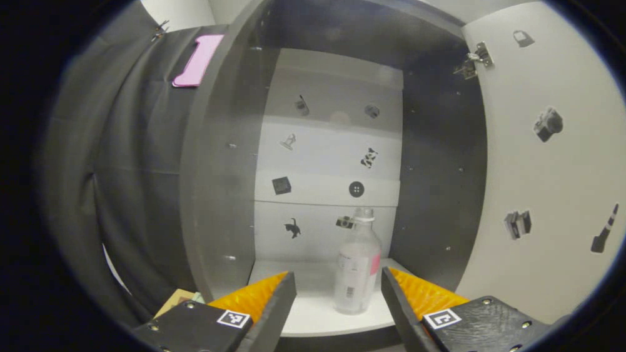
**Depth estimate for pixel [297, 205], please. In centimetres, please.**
46.7 cm

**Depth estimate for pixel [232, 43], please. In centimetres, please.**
14.5 cm

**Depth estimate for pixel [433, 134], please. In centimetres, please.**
36.3 cm

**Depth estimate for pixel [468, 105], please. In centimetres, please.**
25.0 cm

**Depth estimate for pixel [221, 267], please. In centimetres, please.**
19.8 cm

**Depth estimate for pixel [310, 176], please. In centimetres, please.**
46.9 cm

